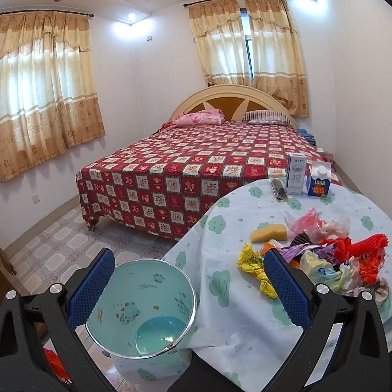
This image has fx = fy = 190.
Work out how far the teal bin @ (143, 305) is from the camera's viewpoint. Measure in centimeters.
About 41.2 cm from the camera.
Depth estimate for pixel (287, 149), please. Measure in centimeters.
I'd estimate 102.7 cm.
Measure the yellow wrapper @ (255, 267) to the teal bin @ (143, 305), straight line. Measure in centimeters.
About 31.3 cm apart.
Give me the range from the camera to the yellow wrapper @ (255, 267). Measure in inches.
11.3 in, roughly.
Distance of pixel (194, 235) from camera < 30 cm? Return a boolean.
False
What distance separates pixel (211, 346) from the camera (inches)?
I'd estimate 8.2 in.
